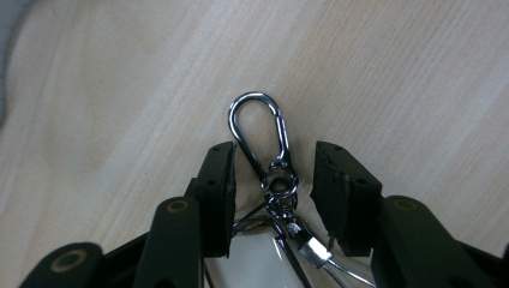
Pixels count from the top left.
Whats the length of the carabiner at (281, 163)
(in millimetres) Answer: about 46mm
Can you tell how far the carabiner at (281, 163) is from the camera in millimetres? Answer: about 100mm
